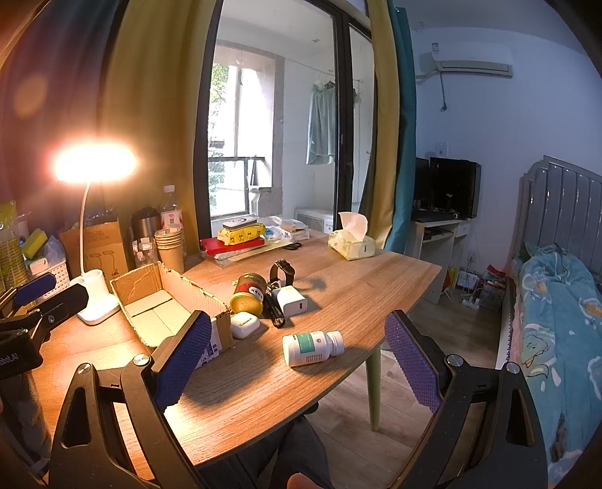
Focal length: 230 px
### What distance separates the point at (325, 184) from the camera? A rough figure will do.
259 centimeters

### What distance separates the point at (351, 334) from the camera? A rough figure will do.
34 centimeters

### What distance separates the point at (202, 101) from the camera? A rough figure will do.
60 centimeters

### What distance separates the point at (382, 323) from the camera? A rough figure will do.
36 centimeters

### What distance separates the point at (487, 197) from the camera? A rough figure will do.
148 centimeters

